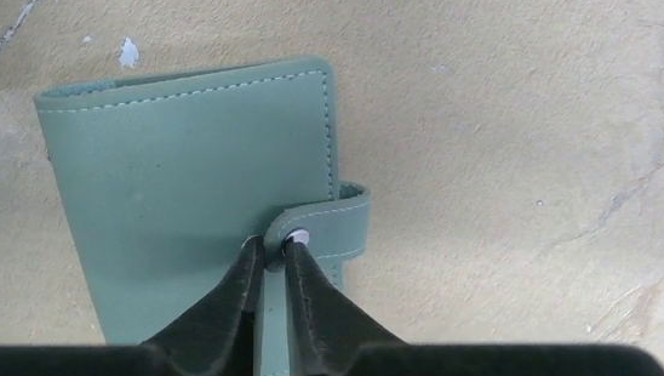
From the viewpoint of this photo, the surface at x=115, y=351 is 1.3 in away.
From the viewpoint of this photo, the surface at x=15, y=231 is 5.7 in away.
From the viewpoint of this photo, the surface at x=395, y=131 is 6.8 in away.
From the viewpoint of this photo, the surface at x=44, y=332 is 6.4 in away.
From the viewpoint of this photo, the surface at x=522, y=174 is 7.7 in away.
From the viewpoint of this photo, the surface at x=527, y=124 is 7.4 in away.
